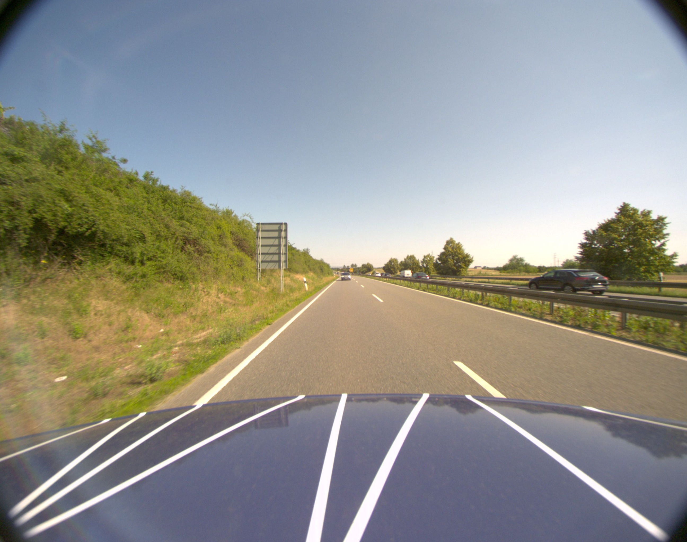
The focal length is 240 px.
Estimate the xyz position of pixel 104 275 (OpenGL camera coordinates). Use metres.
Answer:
(-7.22, -0.07, -7.25)

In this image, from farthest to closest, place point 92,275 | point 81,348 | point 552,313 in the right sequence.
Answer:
point 552,313 → point 92,275 → point 81,348

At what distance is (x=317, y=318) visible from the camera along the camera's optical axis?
8.74 m

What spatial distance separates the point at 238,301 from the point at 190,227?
4126 mm

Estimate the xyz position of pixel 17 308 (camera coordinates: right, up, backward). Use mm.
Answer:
(-6673, -718, -4912)

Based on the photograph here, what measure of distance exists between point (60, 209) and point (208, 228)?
6.88 meters

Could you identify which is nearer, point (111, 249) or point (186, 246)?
point (111, 249)

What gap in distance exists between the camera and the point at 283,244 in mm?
18857

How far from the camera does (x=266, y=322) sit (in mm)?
7699

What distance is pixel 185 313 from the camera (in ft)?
27.5

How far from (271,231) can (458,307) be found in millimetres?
14491

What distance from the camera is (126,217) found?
863 centimetres

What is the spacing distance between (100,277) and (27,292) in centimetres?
122

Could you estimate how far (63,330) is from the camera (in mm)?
5124

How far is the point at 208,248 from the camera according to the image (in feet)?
38.0

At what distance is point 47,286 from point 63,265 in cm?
136

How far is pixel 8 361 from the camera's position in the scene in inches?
159

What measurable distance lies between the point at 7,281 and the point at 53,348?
6.79ft

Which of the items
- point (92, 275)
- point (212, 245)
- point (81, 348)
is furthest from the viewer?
point (212, 245)

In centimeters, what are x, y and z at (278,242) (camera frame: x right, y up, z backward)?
(-522, 242, -1892)

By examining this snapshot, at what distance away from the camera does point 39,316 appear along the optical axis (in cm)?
502

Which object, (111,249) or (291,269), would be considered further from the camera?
(291,269)
